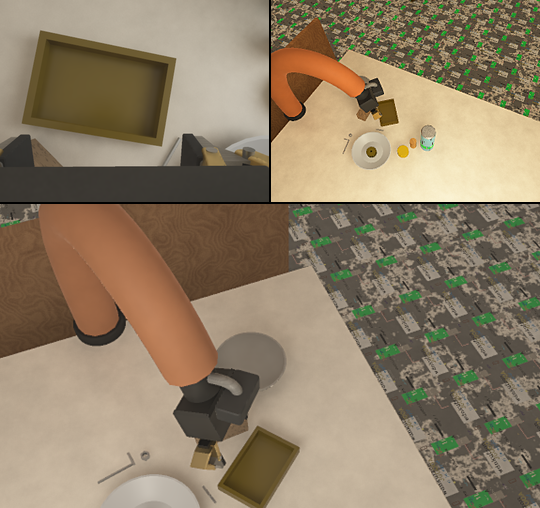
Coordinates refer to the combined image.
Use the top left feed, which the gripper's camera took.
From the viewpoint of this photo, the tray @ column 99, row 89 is 19.0 cm away.
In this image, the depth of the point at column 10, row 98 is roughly 18.2 cm.
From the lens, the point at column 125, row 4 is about 20.1 cm away.
